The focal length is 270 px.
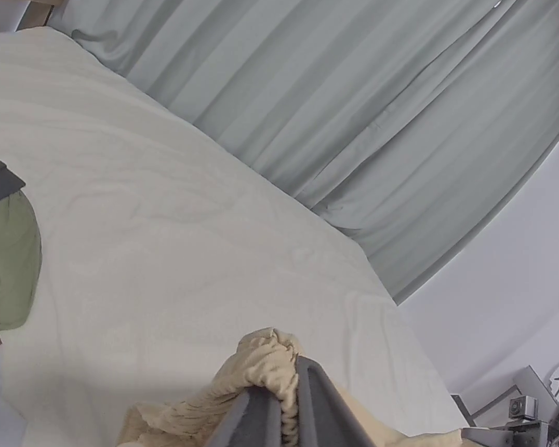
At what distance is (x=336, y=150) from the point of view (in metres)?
1.307

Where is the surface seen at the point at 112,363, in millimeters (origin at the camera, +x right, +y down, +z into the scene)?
(-181, 151, 243)

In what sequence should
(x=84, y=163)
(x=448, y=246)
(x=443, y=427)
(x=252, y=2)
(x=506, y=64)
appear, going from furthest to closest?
(x=448, y=246), (x=506, y=64), (x=252, y=2), (x=443, y=427), (x=84, y=163)

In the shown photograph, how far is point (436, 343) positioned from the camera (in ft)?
6.010

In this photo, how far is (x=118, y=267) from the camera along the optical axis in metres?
0.340

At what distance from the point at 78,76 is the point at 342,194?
130.0 cm

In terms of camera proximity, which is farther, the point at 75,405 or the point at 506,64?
the point at 506,64

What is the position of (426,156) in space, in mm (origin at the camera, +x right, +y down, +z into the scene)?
(831, -380, 1386)

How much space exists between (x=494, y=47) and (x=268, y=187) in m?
1.473

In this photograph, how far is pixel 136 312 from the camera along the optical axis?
12.28 inches

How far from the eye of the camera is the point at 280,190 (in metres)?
1.303

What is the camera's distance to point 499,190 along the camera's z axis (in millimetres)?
1640

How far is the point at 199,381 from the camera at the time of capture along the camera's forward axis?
0.993 ft

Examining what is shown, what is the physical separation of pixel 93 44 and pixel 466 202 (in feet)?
7.389

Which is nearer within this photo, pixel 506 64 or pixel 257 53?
pixel 257 53

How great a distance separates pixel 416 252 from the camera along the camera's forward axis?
5.954 ft

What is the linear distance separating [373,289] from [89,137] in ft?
3.961

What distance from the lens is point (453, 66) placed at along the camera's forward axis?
1.066 metres

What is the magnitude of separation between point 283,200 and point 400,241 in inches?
38.39

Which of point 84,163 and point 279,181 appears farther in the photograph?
point 279,181

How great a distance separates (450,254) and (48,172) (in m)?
2.342

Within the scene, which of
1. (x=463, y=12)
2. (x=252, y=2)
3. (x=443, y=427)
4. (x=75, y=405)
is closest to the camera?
(x=75, y=405)

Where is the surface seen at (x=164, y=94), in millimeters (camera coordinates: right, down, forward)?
(-471, -528, 994)
